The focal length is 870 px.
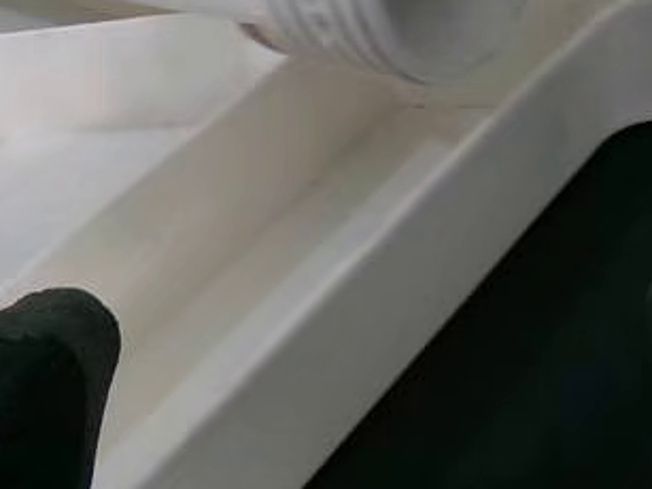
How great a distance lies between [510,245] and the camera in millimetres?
182

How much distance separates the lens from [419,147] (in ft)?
0.69

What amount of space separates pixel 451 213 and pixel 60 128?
0.427 feet

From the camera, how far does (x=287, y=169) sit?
198mm

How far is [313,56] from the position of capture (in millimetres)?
166

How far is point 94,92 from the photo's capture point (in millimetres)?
236

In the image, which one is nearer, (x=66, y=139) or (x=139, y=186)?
(x=139, y=186)

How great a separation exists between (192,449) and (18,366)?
61 mm

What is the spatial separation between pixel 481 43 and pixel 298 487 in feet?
0.29

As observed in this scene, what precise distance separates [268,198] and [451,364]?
55 mm

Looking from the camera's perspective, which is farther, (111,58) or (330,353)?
(111,58)

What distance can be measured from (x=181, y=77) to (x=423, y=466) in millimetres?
121

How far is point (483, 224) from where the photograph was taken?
0.563 ft

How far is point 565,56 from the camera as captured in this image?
0.17 m

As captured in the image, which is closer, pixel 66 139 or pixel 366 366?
pixel 366 366

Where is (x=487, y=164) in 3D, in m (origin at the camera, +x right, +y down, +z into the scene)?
(0.031, -0.015, 0.167)

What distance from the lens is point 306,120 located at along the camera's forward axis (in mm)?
198

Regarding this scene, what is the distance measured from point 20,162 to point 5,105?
0.02 meters

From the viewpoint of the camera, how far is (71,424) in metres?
0.09

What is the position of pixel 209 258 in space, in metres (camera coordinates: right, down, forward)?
(-0.025, 0.003, 0.186)

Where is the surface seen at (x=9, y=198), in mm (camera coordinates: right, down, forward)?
(-84, -12, 230)
